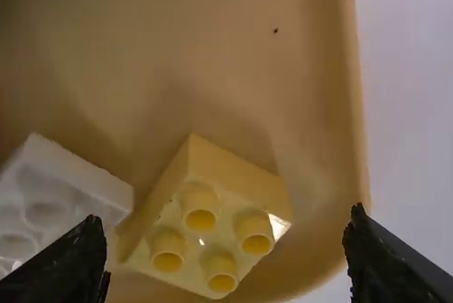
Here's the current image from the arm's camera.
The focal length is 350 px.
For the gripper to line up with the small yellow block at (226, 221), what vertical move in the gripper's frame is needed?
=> Up: 0.005 m
